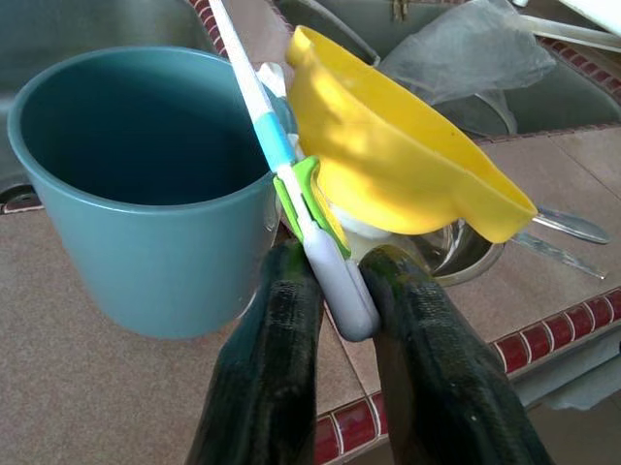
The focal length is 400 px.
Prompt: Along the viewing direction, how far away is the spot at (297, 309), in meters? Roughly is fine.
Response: About 0.07 m

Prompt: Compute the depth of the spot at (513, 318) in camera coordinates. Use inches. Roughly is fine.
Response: About 9 in

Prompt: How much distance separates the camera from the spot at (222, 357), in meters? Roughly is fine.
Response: About 0.06 m

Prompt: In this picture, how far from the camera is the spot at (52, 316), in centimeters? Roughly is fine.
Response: About 17 cm

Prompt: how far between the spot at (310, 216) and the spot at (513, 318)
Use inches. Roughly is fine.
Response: About 7 in

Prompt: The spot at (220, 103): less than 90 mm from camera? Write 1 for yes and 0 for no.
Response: 0

